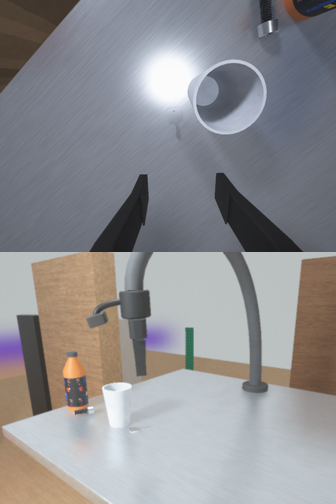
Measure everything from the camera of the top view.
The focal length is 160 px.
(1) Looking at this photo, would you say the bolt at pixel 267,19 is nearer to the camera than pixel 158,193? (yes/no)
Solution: Yes
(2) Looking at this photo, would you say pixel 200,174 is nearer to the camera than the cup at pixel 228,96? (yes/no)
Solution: No
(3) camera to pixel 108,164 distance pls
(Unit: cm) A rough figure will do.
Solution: 29 centimeters
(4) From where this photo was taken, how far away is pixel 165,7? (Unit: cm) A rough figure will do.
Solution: 23 centimeters
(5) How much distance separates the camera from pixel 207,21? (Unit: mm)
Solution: 238 millimeters
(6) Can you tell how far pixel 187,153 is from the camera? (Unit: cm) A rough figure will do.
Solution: 30 centimeters
